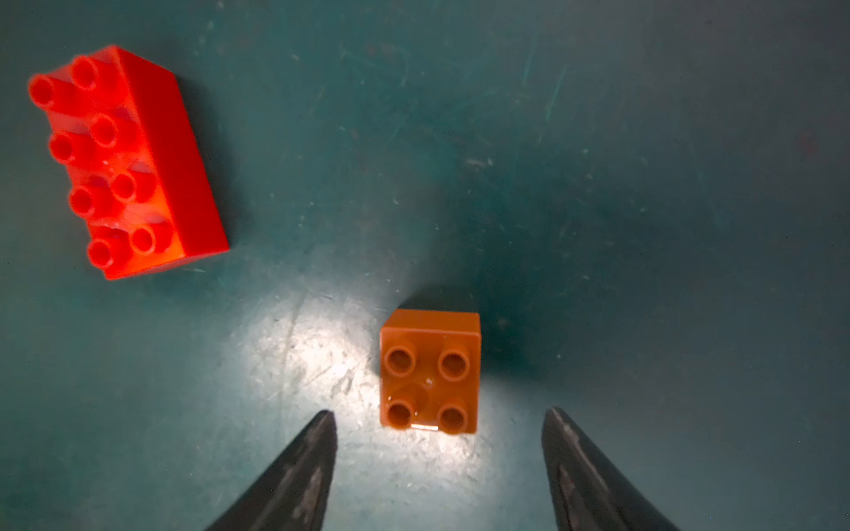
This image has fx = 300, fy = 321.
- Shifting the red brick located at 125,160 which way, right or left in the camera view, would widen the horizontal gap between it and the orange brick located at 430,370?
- Left.
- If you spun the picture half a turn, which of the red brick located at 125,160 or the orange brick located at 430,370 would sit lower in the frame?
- The red brick.
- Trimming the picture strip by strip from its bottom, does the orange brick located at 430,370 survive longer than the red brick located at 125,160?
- No.
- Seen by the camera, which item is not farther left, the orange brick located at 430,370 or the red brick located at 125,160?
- The orange brick.
